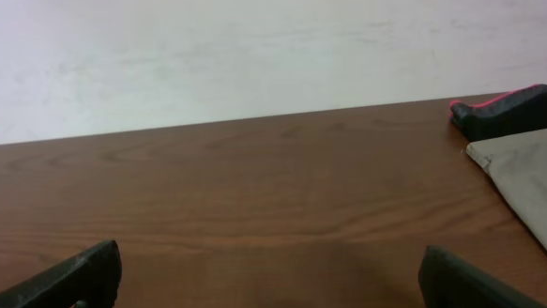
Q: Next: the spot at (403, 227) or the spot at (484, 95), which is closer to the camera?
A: The spot at (403, 227).
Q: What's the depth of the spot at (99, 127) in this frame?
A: Around 62 cm.
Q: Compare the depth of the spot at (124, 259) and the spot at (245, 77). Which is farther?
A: The spot at (245, 77).
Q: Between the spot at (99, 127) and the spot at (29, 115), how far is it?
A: Around 14 cm.
